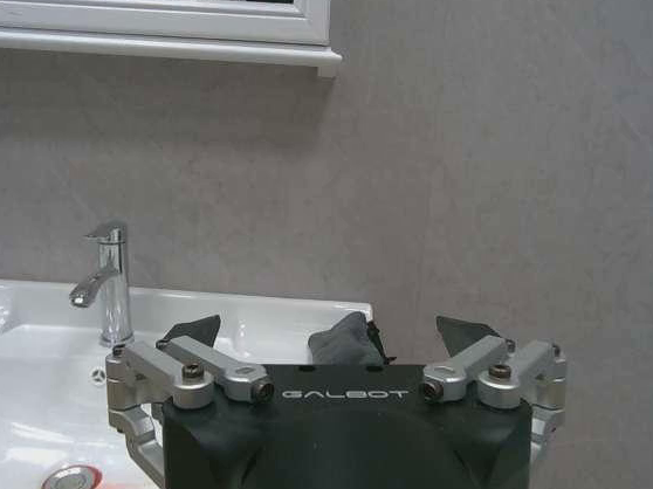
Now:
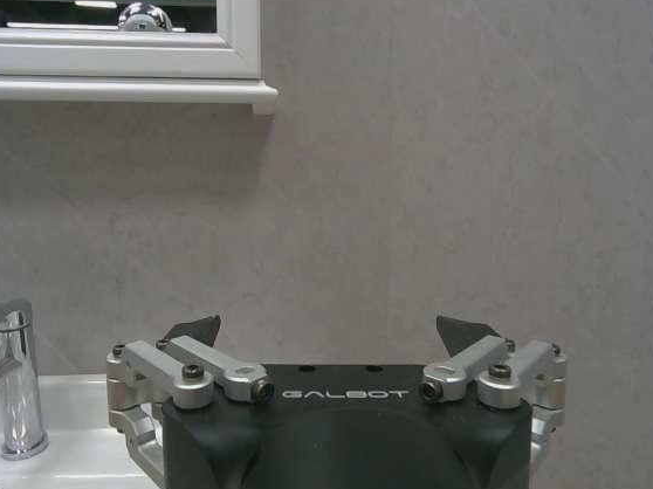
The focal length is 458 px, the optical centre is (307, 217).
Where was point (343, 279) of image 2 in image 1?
[385, 227]
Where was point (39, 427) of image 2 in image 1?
[128, 326]
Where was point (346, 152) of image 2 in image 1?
[397, 115]
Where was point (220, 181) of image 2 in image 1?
[284, 134]
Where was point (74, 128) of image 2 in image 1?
[165, 81]
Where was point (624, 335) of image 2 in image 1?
[641, 300]
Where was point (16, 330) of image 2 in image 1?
[116, 244]
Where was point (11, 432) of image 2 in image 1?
[107, 328]
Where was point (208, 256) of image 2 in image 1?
[270, 199]
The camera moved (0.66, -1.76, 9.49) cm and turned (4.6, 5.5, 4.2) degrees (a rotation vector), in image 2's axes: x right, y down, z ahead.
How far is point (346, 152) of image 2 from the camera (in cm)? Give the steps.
Match in image 1: (397, 115)
Lens distortion: small
Without the rotation = (397, 115) rotated by (-4.6, -5.5, -4.2) degrees = (345, 150)
Parallax in y = 150 - 152 = -2 px, too small to triangulate
Depth ≈ 62.3 cm
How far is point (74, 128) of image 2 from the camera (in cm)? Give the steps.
Match in image 1: (165, 81)
Lens distortion: small
Without the rotation = (165, 81) rotated by (-4.6, -5.5, -4.2) degrees = (110, 128)
Parallax in x = 110 - 74 = 36 px
Pixels from centre = 110 - 307 = -197 px
Depth = (focal length · move right - pixels from centre · move ahead) / parallax = (458 · 0.66 - (-197) · 9.49) / 36 = (302.28 - (-1869.53)) / 36 = 2171.81 / 36 = 60.3 cm
